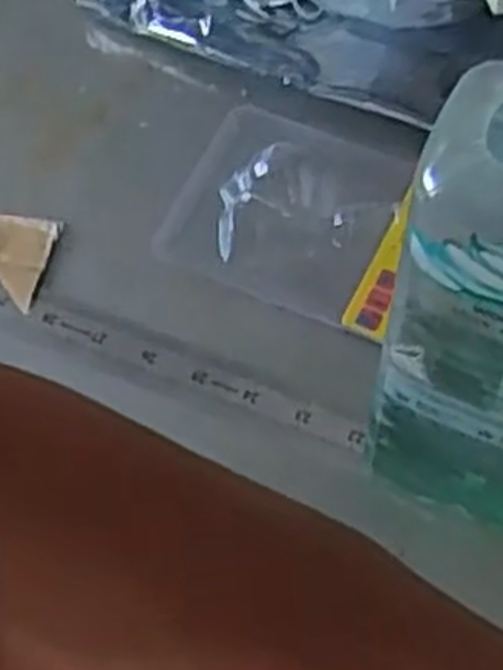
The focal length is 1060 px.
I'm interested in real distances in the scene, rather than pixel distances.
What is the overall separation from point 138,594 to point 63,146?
0.376 m

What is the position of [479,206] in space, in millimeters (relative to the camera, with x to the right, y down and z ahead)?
(60, -34, 275)

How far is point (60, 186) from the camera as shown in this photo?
1.783 feet

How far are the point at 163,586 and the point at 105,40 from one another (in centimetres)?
42.1

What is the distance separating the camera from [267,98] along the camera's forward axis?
54.3cm

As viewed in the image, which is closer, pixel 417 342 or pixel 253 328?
pixel 417 342

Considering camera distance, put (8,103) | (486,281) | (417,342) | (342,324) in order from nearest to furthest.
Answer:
(486,281) → (417,342) → (342,324) → (8,103)

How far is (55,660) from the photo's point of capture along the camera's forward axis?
21.5cm

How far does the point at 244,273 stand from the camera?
0.508 m

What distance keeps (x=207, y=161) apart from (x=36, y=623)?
350 millimetres

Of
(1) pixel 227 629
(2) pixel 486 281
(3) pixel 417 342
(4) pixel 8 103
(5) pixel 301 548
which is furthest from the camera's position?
(4) pixel 8 103

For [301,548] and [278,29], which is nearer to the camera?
[301,548]

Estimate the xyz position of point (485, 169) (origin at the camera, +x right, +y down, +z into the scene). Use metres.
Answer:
(0.061, -0.043, 0.274)

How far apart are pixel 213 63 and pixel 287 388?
19.0 cm

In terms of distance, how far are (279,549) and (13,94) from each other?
40.1 centimetres

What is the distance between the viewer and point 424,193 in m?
0.280

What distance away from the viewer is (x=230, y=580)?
225mm

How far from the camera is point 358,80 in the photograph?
549 millimetres

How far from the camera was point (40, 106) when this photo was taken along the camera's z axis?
0.570 m

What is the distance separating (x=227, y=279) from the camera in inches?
19.94

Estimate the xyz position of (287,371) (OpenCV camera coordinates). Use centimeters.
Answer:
(1.6, 1.7, 47.7)

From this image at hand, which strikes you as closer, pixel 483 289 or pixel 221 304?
pixel 483 289
